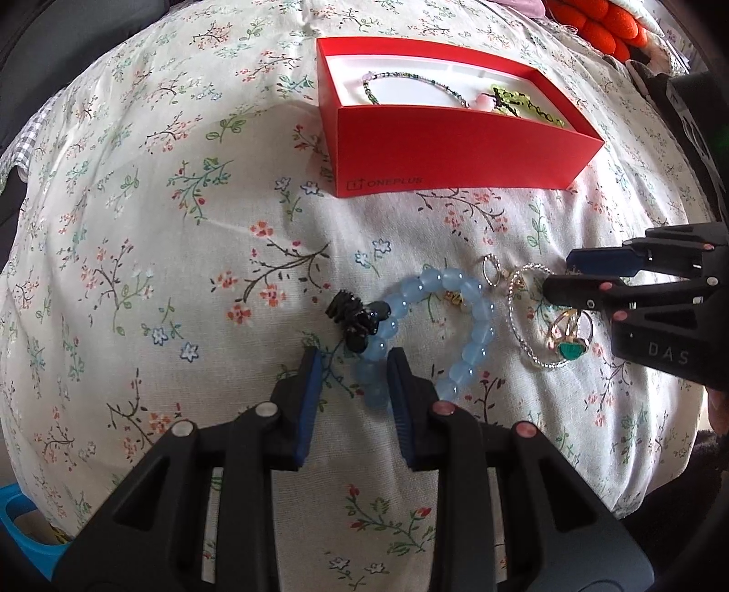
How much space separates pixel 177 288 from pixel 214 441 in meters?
0.09

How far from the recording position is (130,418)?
9.6 centimetres

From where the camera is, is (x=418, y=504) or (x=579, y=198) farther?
(x=579, y=198)

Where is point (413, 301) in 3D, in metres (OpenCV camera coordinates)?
(0.029, 0.007, 0.129)

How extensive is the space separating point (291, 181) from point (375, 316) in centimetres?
8.5

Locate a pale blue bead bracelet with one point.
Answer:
[460, 296]

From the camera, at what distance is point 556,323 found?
0.419 feet

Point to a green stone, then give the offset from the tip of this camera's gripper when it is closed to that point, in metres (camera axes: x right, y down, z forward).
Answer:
(567,347), offset (0.114, -0.002, -0.017)

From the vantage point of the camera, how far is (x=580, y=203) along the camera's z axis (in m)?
0.15

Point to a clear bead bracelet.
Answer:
[523, 318]

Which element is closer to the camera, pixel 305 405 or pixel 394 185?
pixel 305 405

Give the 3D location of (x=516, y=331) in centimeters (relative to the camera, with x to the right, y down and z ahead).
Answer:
(8.4, 2.3, 12.5)

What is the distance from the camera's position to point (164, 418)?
100 millimetres

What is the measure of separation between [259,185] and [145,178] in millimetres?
94

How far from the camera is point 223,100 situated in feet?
0.55

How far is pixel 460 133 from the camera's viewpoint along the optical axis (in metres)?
0.11

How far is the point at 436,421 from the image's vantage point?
70mm

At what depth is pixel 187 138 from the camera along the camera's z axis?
15.2cm

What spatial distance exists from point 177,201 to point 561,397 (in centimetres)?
24.4

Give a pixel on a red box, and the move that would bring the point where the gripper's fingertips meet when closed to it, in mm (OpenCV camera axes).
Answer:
[455, 145], offset (51, -103, -13)

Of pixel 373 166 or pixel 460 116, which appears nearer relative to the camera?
pixel 460 116
